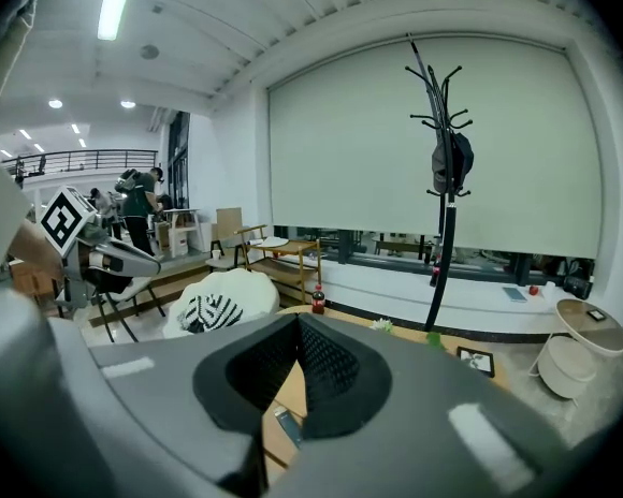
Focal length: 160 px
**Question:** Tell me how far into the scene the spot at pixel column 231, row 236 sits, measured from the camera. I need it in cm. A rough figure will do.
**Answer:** I'd estimate 175 centimeters.

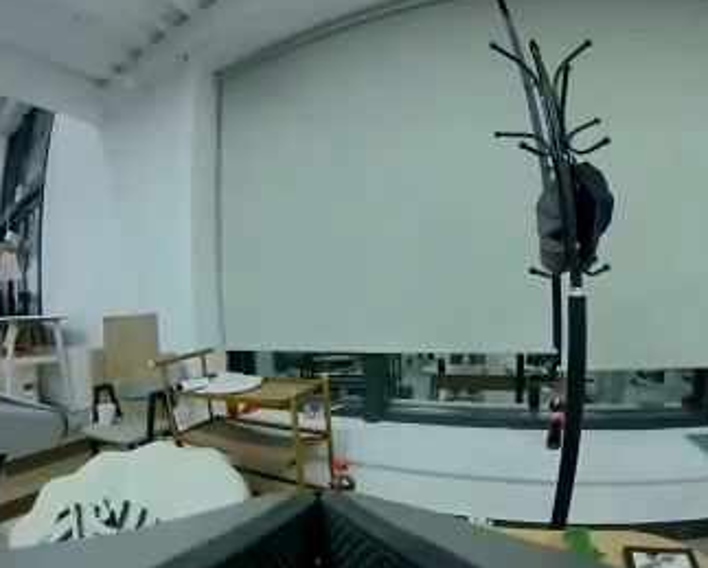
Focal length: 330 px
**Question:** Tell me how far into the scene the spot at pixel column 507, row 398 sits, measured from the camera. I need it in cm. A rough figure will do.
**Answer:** I'd estimate 154 centimeters.

